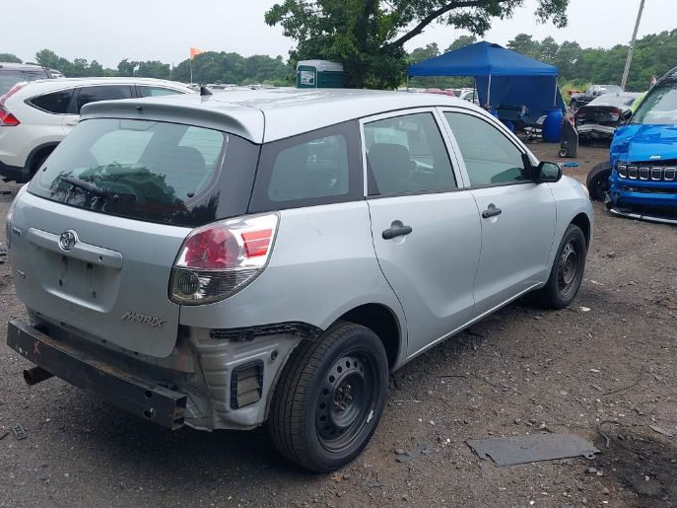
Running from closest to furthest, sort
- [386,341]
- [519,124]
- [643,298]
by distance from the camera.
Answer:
[386,341] → [643,298] → [519,124]

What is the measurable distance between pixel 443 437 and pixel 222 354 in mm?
1476

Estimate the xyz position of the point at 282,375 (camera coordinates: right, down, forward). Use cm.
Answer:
(-25, 53, 282)

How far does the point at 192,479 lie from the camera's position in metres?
3.04

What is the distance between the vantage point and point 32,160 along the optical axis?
8553 millimetres

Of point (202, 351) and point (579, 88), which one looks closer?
point (202, 351)

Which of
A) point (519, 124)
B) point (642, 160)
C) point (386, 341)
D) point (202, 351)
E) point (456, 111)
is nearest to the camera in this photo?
point (202, 351)

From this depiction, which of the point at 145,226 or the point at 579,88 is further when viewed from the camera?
the point at 579,88

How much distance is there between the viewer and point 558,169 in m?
4.56

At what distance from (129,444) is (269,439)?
71 centimetres

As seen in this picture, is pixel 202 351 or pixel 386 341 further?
pixel 386 341

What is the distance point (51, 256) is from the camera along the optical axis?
297cm

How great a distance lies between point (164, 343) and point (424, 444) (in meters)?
1.53

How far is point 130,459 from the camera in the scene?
3.18 m

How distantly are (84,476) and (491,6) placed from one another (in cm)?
1762

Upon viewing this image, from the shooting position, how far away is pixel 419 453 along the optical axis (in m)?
3.31

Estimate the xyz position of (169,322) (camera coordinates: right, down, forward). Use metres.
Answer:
(-0.68, 0.27, 2.59)

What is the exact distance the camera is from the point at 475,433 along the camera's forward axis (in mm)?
3488

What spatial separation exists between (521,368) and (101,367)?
269 cm

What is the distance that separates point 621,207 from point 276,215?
7313 millimetres

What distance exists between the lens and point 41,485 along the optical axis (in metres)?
2.96

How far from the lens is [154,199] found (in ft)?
8.99

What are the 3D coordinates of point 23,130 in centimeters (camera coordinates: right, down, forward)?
(-421, -164, 859)
